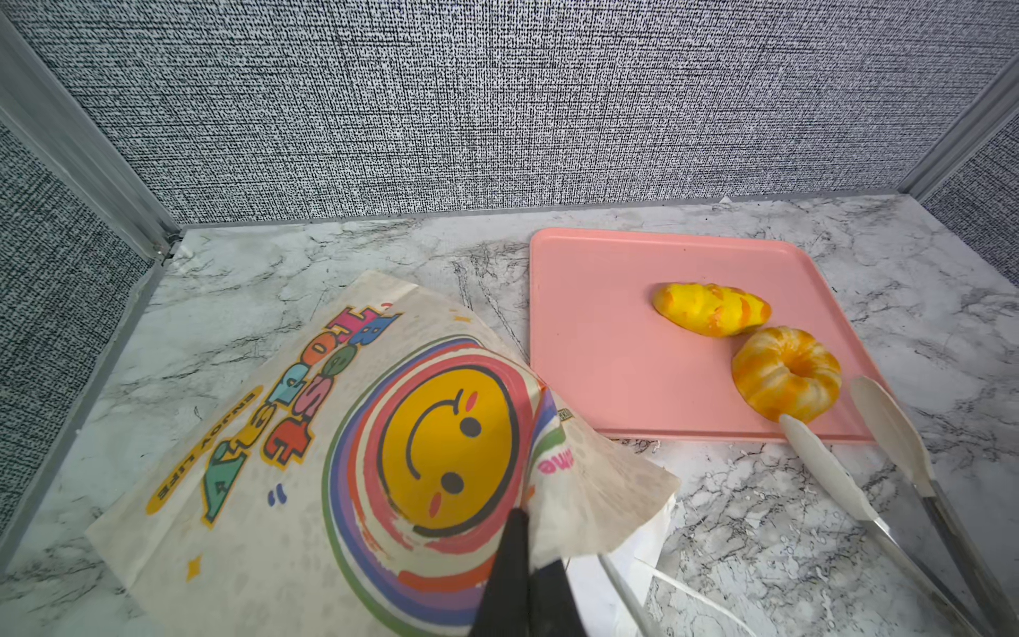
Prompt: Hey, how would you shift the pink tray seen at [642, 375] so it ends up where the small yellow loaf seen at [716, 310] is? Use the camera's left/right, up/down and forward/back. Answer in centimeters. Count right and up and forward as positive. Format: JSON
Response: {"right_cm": 8.2, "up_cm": 6.3, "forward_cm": 0.8}

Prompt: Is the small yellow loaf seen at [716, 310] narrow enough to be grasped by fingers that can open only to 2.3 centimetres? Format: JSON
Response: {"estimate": false}

